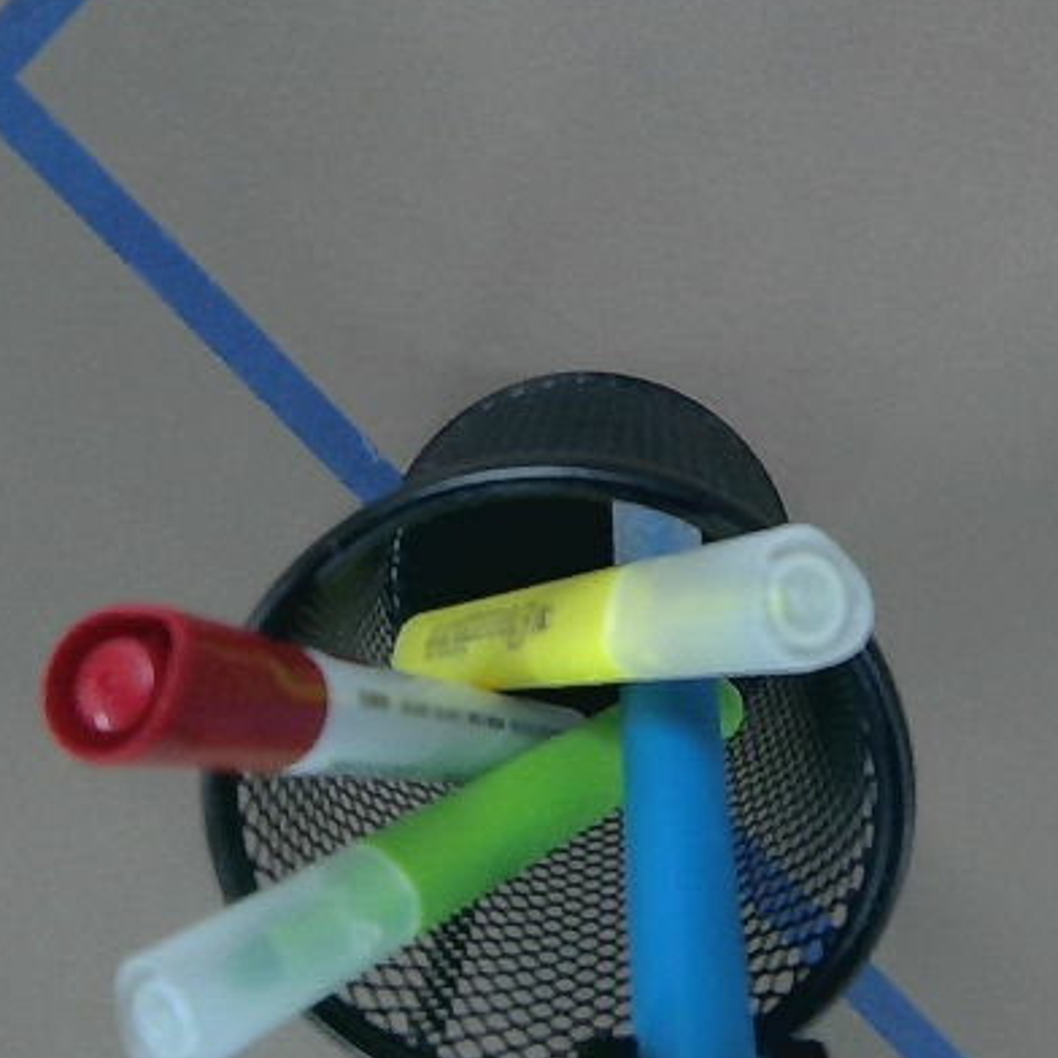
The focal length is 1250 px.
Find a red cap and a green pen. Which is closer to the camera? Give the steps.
Red cap: pixel (157, 686), depth ≈ 12.0 cm
Green pen: pixel (284, 948), depth ≈ 14.6 cm
Comparison: 12.0 < 14.6
Closer: red cap
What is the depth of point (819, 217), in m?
0.23
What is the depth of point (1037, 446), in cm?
24.2
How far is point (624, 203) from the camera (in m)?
0.24
